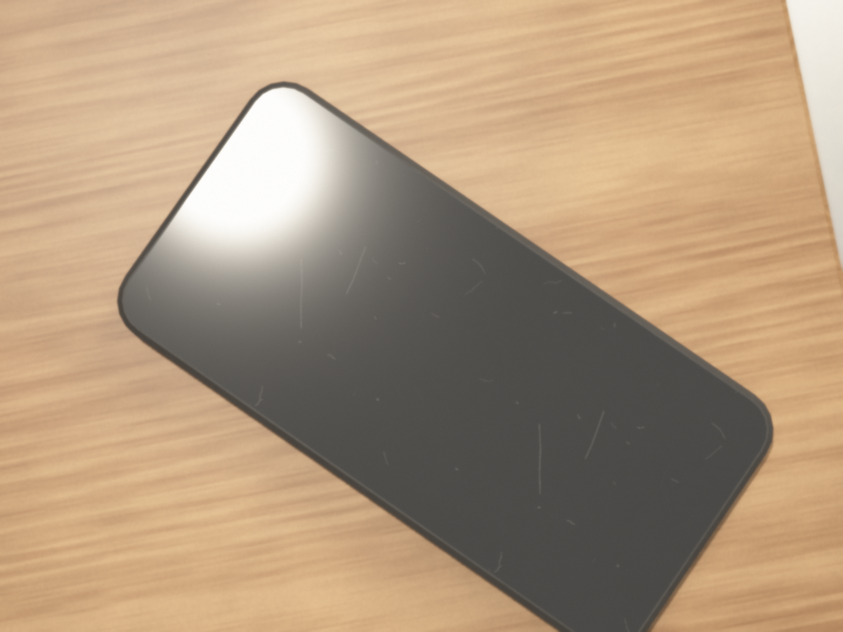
[request] What's the 3D distance the point at (515, 329) to the phone at (445, 365)?
[reply] 1.9 centimetres
[request] Could you work out the distance between the point at (773, 308) and the point at (330, 375)?
[A] 5.1 centimetres
[B] 10.9 centimetres
[C] 49.2 centimetres
[D] 23.2 centimetres
[reply] B
[request] Depth reading at the point at (767, 175)?
[A] 23.1 centimetres
[B] 38.1 centimetres
[reply] B
[request] is the camera less than 62 centimetres away from the phone at (445, 365)
[A] No
[B] Yes
[reply] B
[request] distance camera the point at (484, 453)
[A] 23.3 centimetres
[B] 36.9 centimetres
[reply] B
[request] camera to the point at (29, 399) distance pls
[A] 37.8 centimetres
[B] 57.2 centimetres
[reply] A
[request] How far back from the lens is the point at (773, 308)?
[A] 63.4 centimetres
[B] 37.9 centimetres
[reply] B
